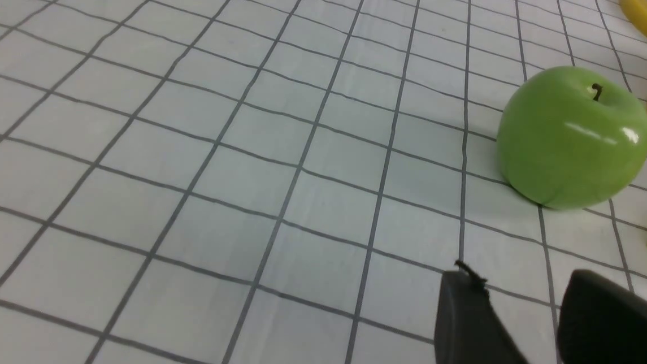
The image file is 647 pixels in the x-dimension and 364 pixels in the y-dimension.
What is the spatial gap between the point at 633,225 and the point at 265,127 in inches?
9.14

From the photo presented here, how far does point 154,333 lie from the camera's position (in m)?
0.207

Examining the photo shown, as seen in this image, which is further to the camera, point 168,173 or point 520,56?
point 520,56

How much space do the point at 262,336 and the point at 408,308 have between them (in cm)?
7.0

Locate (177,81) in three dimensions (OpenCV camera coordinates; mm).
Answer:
(-90, -62, 316)

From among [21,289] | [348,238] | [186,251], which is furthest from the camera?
[348,238]

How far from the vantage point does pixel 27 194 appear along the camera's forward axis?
23.9 cm

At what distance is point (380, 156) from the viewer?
1.011ft

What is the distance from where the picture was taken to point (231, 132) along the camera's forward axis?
0.295 m

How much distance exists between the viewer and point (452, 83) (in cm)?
38.0

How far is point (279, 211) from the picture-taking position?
0.263 meters

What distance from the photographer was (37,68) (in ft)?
0.974

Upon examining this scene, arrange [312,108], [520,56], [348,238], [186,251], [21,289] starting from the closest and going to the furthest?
[21,289]
[186,251]
[348,238]
[312,108]
[520,56]

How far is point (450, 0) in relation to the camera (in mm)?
478

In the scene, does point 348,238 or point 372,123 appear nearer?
point 348,238

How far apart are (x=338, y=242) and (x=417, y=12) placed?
0.270 m

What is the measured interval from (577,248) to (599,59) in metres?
0.249

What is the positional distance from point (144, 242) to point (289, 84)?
5.94 inches

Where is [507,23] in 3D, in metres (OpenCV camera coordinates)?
(0.169, -0.146, 0.471)

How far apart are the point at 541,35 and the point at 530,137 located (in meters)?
0.232

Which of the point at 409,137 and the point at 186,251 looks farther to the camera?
the point at 409,137

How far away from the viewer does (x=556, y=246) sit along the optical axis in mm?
288

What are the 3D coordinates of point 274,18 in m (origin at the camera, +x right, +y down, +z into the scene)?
(-0.037, -0.125, 0.389)
